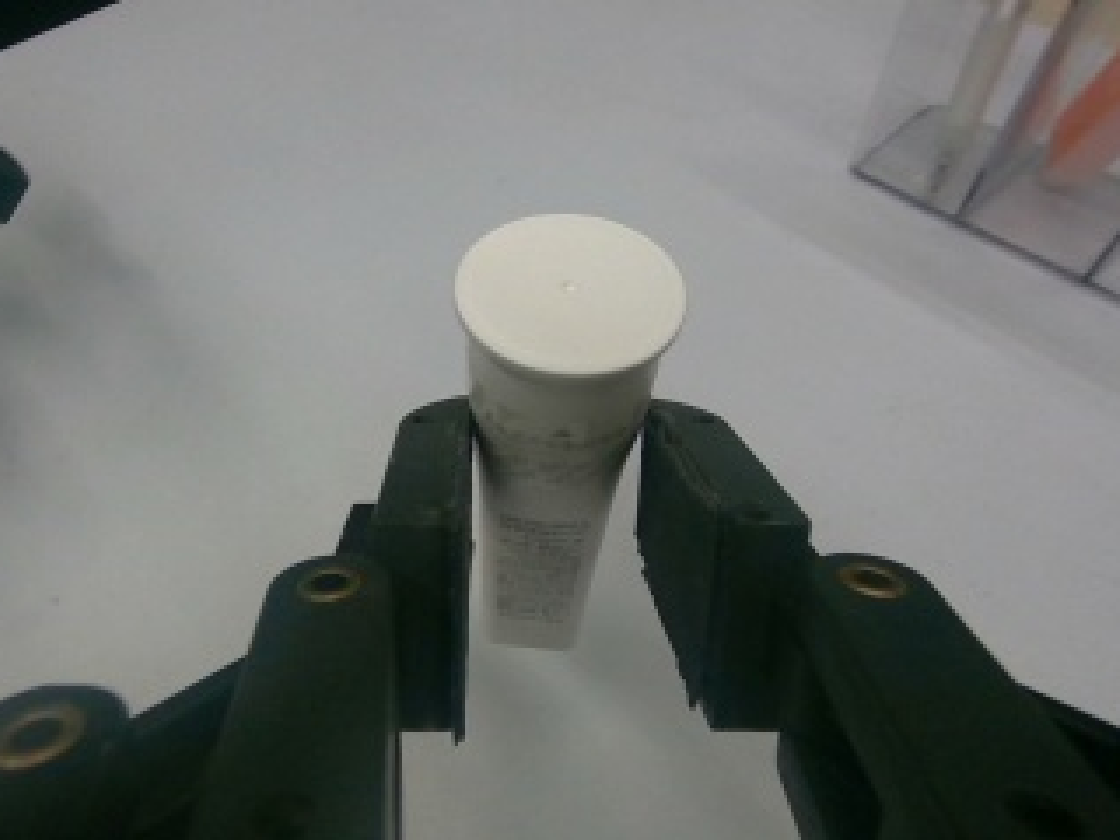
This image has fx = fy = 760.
1. i wonder if the flat round cap is wider than 1 centimeter
Yes.
2. What is the distance between the organizer @ x=1065, y=159 and the flat round cap @ x=568, y=292, measured point to point? Give it in centimetres.
21.8 centimeters.
3. Which one is deeper in the image, the organizer or the flat round cap?
The organizer.
